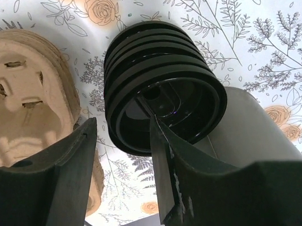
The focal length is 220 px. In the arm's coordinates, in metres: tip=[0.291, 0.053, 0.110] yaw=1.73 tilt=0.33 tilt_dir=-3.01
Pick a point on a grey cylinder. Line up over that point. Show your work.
Grey cylinder: pixel (252, 131)
Spot straight below the gripper: (122, 121)
Error right in the image ≈ 0.115 m
Error up in the image ≈ -0.037 m
Image right, in the arm's axes = (cos(yaw), sin(yaw)) = (cos(1.73), sin(1.73)) = (-0.159, 0.987)
Image up, in the arm's axes = (-sin(yaw), cos(yaw)) = (-0.987, -0.159)
Move = error right · image right + error up · image up = 0.115 · (-0.159, 0.987) + (-0.037) · (-0.987, -0.159) = (0.018, 0.119) m
Target = tip + move = (0.291, 0.053) + (0.018, 0.119) = (0.309, 0.172) m
Distance to move = √(0.018² + 0.119²) = 0.120 m
Lined up already (within 0.02 m)? 0.120 ≥ 0.02, so no
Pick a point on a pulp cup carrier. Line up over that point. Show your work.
Pulp cup carrier: pixel (6, 91)
Spot straight below the gripper: (122, 121)
Error right in the image ≈ -0.114 m
Error up in the image ≈ -0.016 m (measured in the arm's xy plane; from this camera angle, the point appears above the landing spot)
Image right, in the arm's axes = (cos(yaw), sin(yaw)) = (cos(1.73), sin(1.73)) = (-0.159, 0.987)
Image up, in the arm's axes = (-sin(yaw), cos(yaw)) = (-0.987, -0.159)
Move = error right · image right + error up · image up = -0.114 · (-0.159, 0.987) + (-0.016) · (-0.987, -0.159) = (0.034, -0.110) m
Target = tip + move = (0.291, 0.053) + (0.034, -0.110) = (0.325, -0.057) m
Distance to move = √(0.034² + (-0.110)²) = 0.115 m
Lined up already (within 0.02 m)? 0.115 ≥ 0.02, so no
